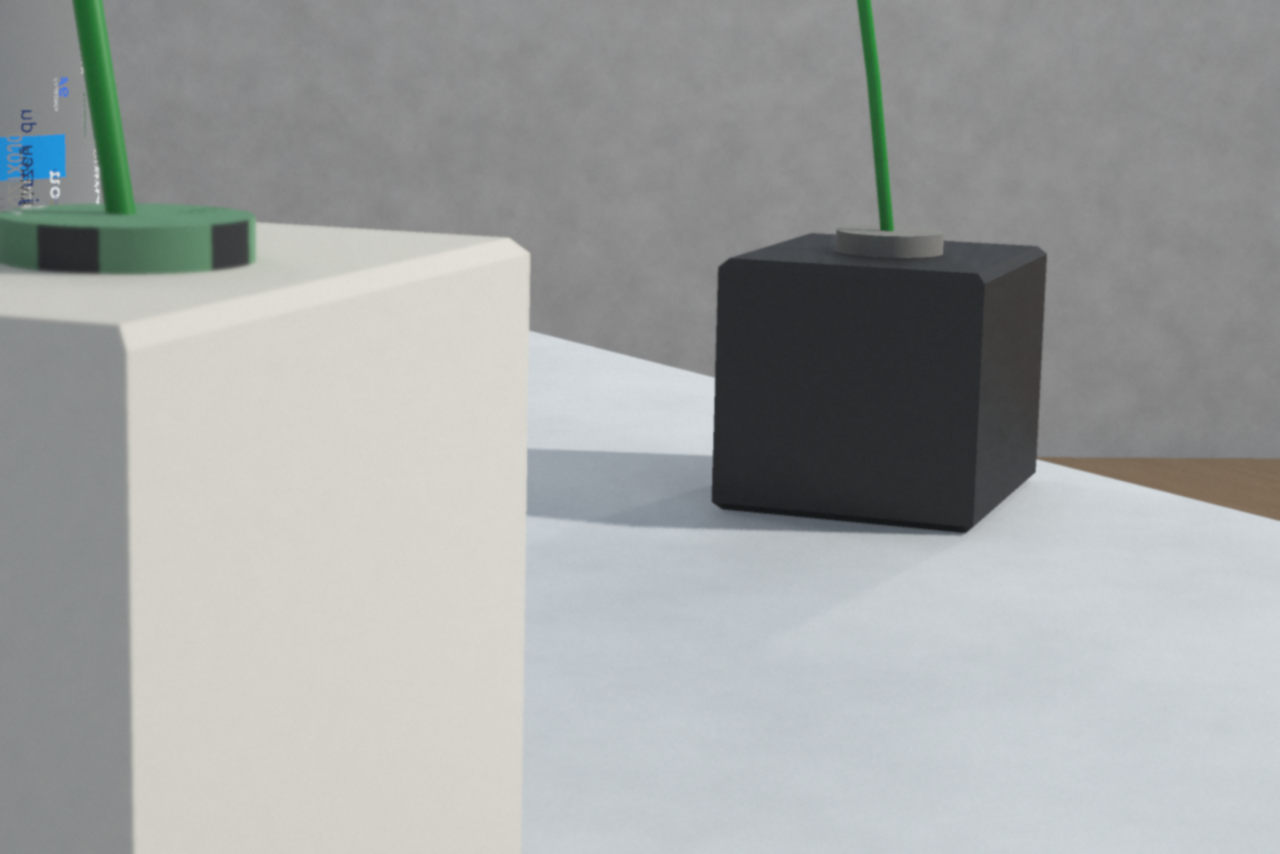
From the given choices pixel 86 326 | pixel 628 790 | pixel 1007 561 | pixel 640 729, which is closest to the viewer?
pixel 86 326

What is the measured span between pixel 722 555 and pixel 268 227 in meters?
0.24

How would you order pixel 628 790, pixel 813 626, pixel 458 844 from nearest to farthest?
pixel 458 844 → pixel 628 790 → pixel 813 626

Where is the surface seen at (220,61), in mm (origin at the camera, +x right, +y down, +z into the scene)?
(-689, -600, 4098)

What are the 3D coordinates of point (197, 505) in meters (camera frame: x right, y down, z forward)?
(-0.042, 0.007, 0.237)

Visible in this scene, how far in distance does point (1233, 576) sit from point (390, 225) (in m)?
3.70

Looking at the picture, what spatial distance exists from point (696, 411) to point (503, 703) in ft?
1.32

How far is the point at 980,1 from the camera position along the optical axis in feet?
13.75

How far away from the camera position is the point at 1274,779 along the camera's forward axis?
0.39m

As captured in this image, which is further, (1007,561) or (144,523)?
(1007,561)

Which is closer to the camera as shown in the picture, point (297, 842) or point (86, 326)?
point (86, 326)

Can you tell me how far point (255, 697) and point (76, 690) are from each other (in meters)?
0.03

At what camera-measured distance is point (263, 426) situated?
0.814ft

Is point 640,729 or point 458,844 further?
point 640,729

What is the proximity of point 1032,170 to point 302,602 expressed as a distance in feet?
13.38

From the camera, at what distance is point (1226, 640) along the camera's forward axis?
474mm

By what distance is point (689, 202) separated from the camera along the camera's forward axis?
420.8 centimetres

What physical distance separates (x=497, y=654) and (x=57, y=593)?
0.292ft

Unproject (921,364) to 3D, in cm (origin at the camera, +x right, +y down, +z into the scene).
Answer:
(6.3, -1.4, 55.7)

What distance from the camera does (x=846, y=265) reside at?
0.56 m

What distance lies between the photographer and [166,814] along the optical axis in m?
0.24

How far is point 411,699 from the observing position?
28.7cm

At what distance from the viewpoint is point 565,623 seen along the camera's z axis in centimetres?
47.5
